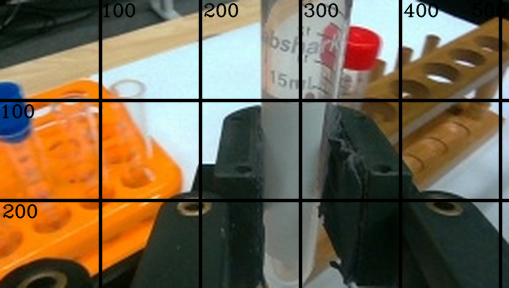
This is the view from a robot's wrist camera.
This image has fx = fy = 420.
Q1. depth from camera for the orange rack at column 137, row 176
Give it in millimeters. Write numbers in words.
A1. two hundred nineteen millimetres

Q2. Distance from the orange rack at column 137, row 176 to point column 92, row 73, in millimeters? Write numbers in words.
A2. two hundred thirty-seven millimetres

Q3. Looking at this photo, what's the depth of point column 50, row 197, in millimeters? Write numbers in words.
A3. one hundred eighty-five millimetres

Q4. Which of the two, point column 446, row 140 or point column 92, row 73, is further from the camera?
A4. point column 92, row 73

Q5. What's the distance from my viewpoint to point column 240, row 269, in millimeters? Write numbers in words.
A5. eighty-three millimetres

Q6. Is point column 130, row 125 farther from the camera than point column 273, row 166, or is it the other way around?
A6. point column 130, row 125

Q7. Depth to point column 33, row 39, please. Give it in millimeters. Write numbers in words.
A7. one thousand six hundred seventy-six millimetres

